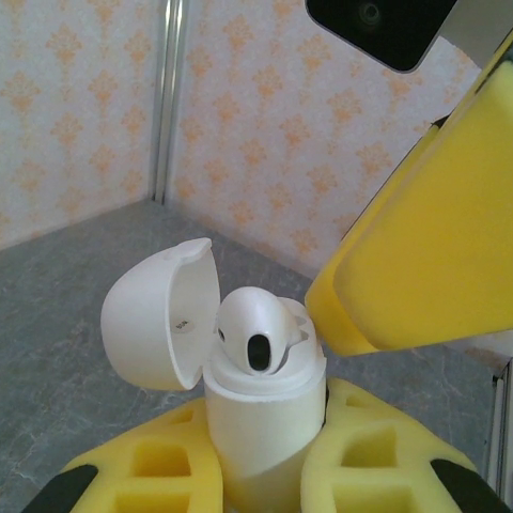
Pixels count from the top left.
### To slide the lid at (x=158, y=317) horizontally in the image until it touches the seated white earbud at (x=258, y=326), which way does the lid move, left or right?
right

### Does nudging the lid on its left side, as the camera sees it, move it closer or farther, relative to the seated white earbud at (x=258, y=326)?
closer

